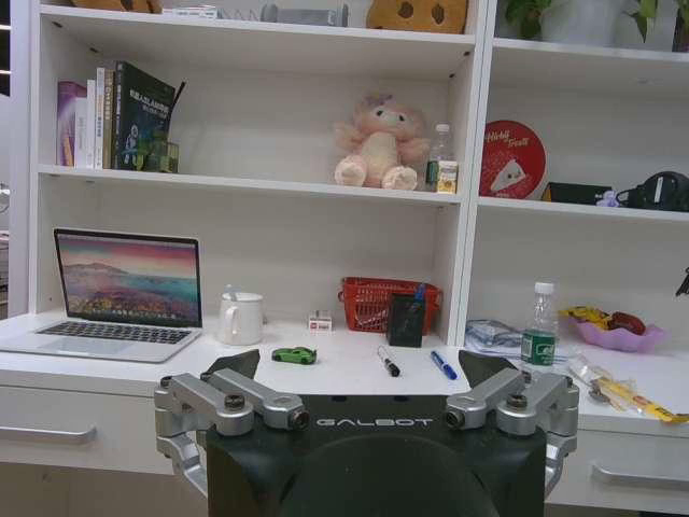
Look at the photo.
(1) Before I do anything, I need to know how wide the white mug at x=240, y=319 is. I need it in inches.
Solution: Just about 3.5 in.
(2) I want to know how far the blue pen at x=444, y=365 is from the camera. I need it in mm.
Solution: 788 mm, roughly.
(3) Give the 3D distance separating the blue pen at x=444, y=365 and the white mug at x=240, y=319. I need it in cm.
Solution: ~40.5 cm
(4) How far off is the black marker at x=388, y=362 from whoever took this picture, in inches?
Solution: 30.5 in.
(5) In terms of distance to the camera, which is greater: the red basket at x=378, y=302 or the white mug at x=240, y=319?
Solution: The red basket is more distant.
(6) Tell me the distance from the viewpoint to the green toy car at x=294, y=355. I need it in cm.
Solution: It's 76.4 cm away.
